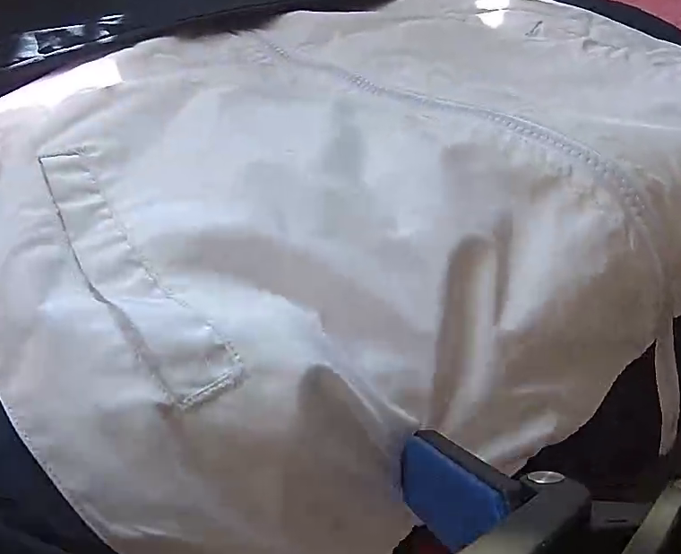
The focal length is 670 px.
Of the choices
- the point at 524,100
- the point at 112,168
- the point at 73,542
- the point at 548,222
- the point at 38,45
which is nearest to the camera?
the point at 73,542

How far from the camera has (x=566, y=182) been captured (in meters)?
0.20

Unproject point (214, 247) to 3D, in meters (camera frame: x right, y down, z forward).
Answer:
(-0.034, -0.008, 0.177)

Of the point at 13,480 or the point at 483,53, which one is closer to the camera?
the point at 13,480

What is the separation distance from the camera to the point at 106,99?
0.854ft

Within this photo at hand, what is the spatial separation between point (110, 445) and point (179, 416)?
0.02 m

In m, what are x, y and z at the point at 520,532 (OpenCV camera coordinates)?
(0.026, 0.034, 0.086)

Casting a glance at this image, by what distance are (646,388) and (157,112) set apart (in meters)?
0.20

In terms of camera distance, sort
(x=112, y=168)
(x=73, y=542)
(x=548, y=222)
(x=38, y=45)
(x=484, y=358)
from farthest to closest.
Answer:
(x=38, y=45), (x=112, y=168), (x=548, y=222), (x=484, y=358), (x=73, y=542)

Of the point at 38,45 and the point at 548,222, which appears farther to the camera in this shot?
the point at 38,45

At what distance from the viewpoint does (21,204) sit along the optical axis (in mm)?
198

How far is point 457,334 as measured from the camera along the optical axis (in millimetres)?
161

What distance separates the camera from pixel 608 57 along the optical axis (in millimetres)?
316

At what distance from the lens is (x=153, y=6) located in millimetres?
365

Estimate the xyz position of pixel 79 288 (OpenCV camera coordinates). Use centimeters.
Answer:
(-6.6, 0.3, 16.2)

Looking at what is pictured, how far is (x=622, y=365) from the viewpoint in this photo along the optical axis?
0.600 feet

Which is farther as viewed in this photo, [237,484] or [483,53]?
[483,53]

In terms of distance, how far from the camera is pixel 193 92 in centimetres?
27.1

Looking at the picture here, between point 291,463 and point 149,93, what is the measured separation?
188mm

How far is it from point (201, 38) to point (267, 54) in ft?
0.15

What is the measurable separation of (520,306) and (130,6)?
1.022 ft

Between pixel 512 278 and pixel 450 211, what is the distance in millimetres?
27

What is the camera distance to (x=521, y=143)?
0.21 metres
